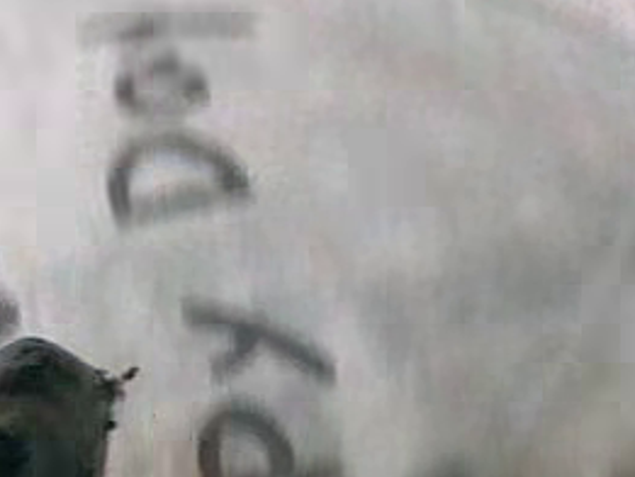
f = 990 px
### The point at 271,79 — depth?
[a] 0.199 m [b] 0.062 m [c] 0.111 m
[a]

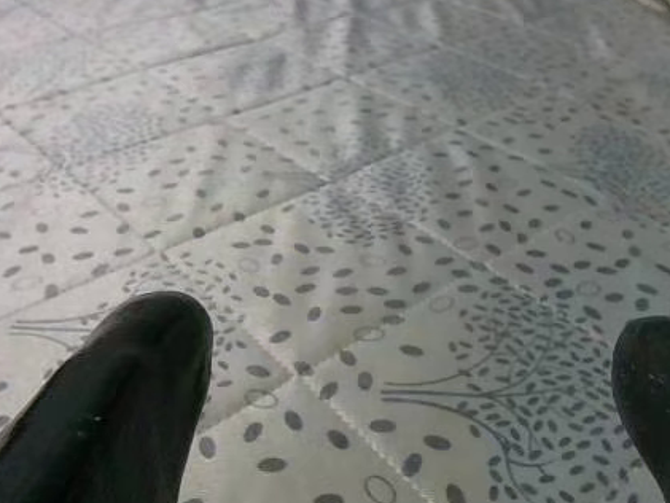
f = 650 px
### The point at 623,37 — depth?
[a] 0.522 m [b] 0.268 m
[a]

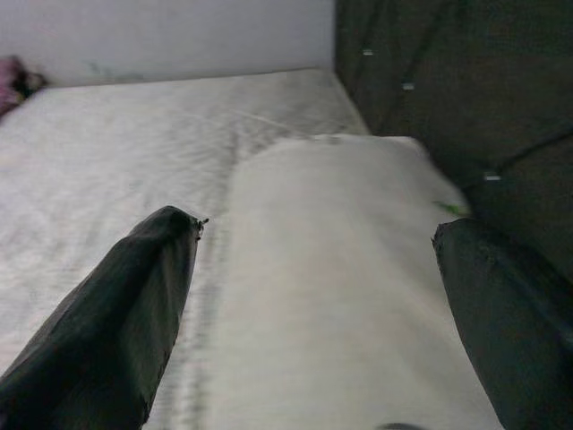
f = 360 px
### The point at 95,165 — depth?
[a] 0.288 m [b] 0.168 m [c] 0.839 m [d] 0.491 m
[c]

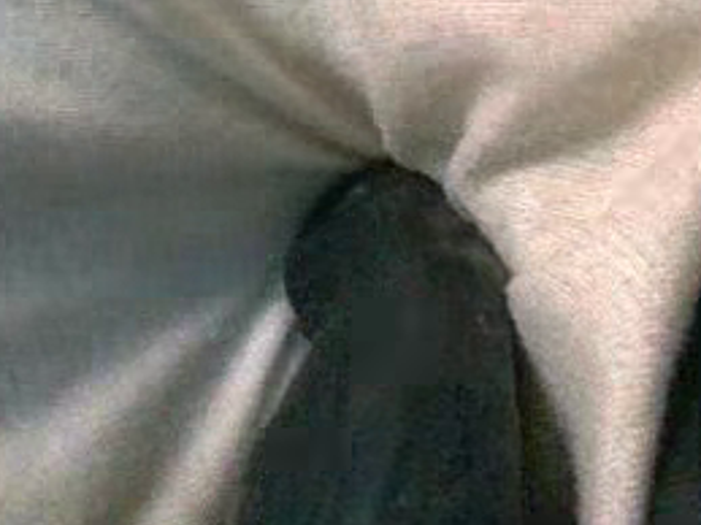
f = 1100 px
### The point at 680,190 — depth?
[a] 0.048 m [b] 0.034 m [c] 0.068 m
[c]

